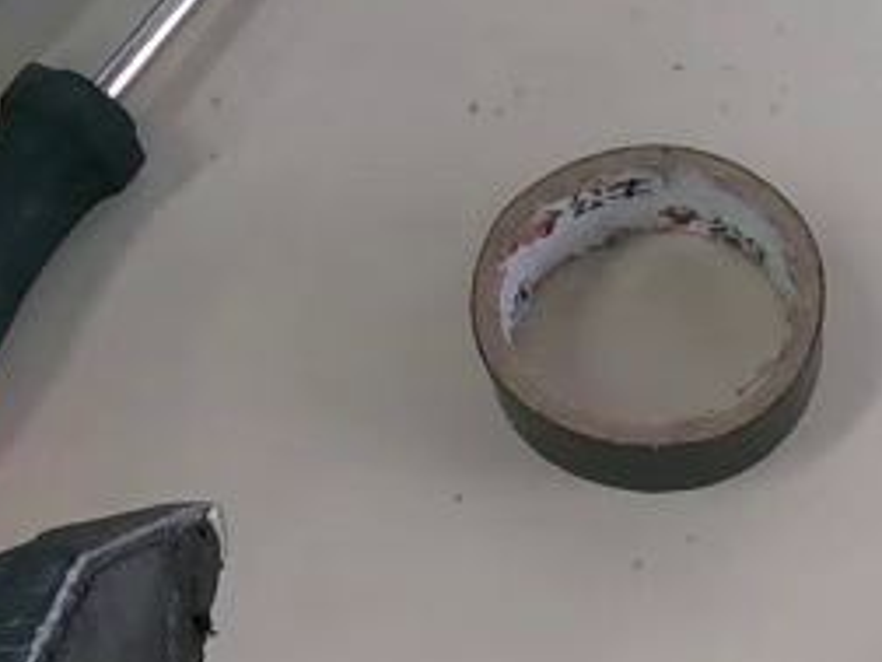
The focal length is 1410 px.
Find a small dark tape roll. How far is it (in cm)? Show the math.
Pixel: (638, 187)
Endpoints: (474, 318), (820, 318)
Apparent size = 820 - 474 = 346 px
Physical size ~ 5.1 cm
Depth = focal length * physical size / apparent size = 1410 * 5.1 / 346 = 20.8 cm
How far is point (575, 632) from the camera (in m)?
0.206
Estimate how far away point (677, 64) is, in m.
0.242
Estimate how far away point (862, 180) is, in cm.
23.0
